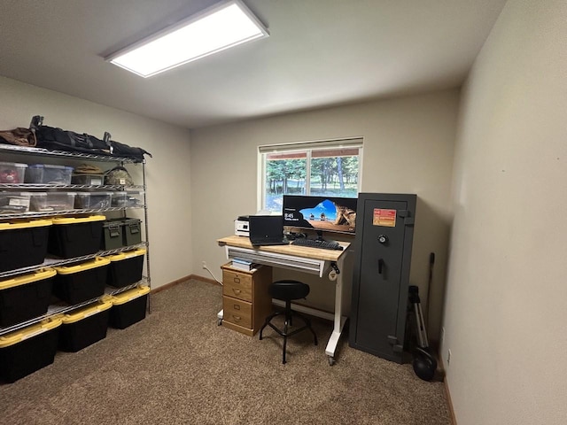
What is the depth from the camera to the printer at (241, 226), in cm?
272.9
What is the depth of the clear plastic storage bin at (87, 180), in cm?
220.9
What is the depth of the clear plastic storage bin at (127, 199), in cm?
252.7
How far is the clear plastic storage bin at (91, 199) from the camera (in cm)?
227.1
